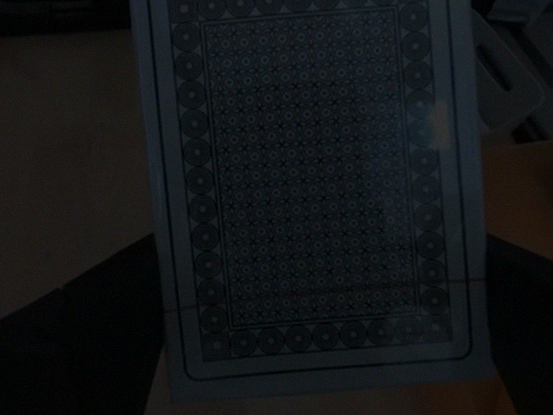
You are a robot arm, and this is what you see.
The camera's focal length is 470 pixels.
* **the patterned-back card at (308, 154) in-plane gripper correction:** 0.1 in to the left / 1.0 in up
